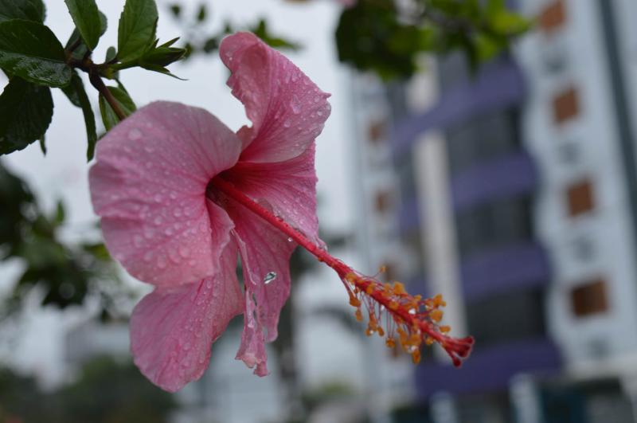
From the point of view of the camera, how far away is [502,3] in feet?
5.17

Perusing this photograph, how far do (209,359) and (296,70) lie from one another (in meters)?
0.22

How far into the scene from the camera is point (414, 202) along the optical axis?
14.6 metres

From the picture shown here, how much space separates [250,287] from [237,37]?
0.18 m

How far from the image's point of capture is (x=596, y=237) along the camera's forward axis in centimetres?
1120

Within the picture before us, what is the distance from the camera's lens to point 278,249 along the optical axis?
0.60 m

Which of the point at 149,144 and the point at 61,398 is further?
the point at 61,398

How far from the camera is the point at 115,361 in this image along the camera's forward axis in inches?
1029

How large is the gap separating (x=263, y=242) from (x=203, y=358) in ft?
0.36

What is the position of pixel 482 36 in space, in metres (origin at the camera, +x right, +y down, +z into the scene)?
(0.34, -0.36, 1.57)

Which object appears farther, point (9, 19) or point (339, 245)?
point (339, 245)

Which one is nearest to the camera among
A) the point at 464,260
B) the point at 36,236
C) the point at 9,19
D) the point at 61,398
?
the point at 9,19

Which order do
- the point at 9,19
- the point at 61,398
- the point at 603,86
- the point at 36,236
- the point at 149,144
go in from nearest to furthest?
the point at 149,144 < the point at 9,19 < the point at 36,236 < the point at 603,86 < the point at 61,398

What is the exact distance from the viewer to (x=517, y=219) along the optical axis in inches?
485

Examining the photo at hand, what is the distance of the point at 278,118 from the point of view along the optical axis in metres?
0.57

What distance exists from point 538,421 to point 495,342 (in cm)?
660

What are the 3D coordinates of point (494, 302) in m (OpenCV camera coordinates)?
(2.85, 1.48, 12.38)

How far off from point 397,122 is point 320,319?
421 centimetres

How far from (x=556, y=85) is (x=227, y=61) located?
12.2m

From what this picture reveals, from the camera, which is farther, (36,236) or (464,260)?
(464,260)

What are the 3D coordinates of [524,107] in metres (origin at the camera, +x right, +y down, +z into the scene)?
(3.37, -1.71, 12.47)

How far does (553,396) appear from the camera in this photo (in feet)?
16.6

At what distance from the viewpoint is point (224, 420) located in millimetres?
27828
